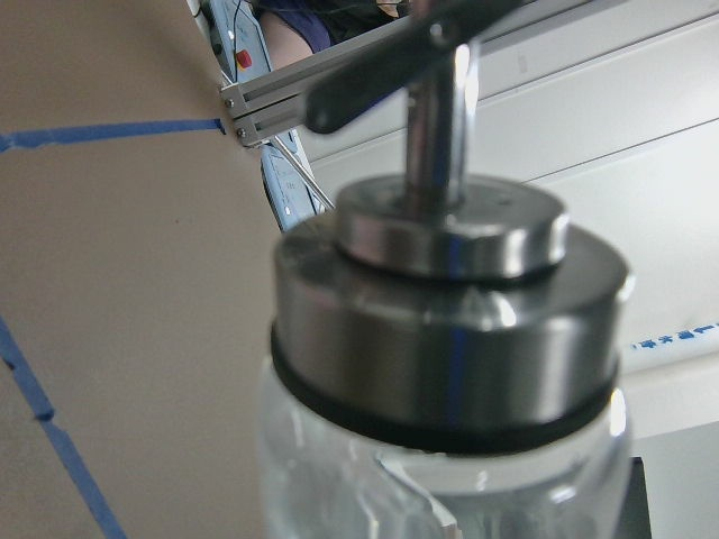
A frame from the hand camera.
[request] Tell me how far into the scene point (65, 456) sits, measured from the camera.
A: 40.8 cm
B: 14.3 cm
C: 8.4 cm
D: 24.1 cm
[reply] D
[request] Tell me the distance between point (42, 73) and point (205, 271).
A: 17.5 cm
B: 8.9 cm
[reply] A
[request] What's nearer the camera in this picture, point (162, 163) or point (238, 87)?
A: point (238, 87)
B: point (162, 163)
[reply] B
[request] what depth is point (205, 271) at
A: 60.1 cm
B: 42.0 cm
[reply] B
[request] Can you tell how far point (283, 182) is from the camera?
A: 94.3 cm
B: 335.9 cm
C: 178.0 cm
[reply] A
